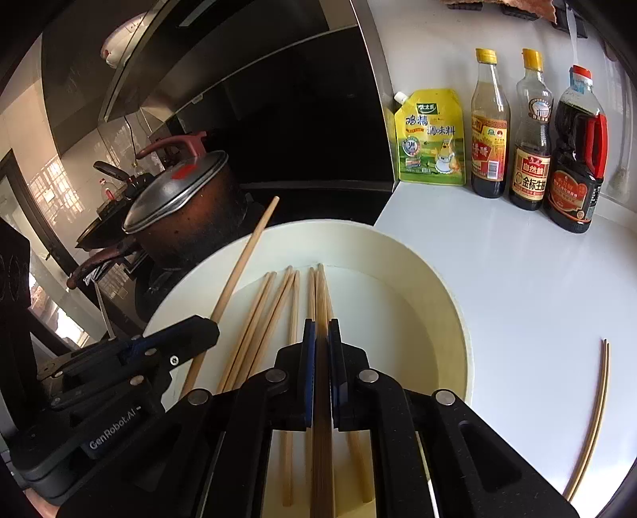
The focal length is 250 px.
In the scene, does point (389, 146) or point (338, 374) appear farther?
point (389, 146)

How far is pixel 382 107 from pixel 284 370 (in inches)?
15.15

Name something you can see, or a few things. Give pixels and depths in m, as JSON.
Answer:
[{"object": "bowl", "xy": [457, 319], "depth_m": 0.134}]

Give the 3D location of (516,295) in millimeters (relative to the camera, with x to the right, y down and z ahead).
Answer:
(217, 26, 205)

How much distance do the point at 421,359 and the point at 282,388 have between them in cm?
14.3

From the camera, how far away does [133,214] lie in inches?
10.42

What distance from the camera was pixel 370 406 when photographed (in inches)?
2.74

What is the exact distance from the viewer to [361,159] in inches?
15.83

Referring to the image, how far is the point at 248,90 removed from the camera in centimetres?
38.3

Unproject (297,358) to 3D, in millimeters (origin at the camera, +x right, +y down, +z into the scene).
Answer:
(-9, 33, 91)

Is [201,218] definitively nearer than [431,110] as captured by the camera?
Yes

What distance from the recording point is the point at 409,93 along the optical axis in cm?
32.4

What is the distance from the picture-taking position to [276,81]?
34.4cm

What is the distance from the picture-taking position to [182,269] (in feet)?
1.012

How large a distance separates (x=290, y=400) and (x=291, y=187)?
514 mm

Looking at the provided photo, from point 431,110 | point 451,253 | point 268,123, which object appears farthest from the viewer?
point 268,123

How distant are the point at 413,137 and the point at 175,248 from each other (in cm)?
41.4

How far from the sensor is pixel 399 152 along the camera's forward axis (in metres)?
0.392
